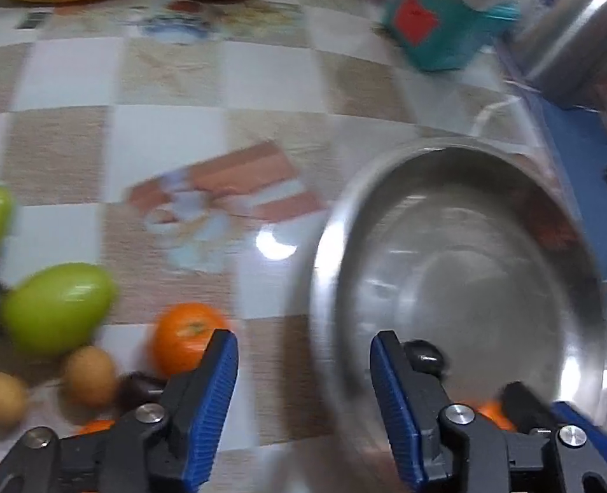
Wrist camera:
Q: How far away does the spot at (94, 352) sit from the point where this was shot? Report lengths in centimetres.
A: 14.1 cm
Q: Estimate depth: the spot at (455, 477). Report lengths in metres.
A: 0.063 m
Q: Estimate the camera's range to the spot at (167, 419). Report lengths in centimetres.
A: 7.6 cm
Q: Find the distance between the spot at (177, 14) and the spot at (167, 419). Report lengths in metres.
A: 0.266 m
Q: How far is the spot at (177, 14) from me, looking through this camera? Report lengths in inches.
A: 9.3 in
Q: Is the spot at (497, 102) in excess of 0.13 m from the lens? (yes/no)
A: yes
